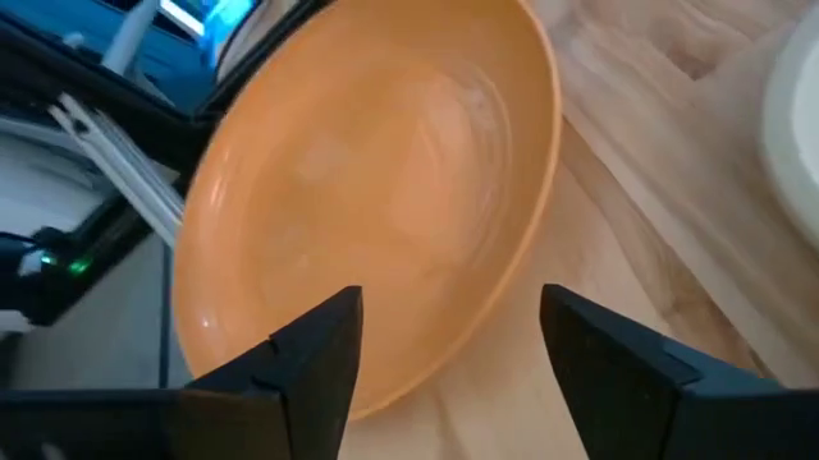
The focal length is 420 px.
- the orange-tan plate seen at 371,191 horizontal offset from tool tip: left 3.6 centimetres
- the orange-tan plate seen at 371,191 camera range: 23.3 centimetres
